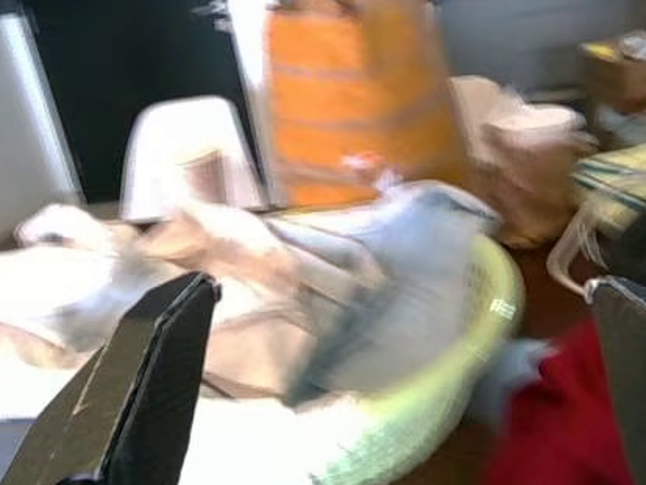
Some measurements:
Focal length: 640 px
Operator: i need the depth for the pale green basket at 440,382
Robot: 327 mm
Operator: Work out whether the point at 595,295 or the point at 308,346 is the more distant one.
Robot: The point at 308,346
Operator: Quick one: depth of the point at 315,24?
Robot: 493 mm
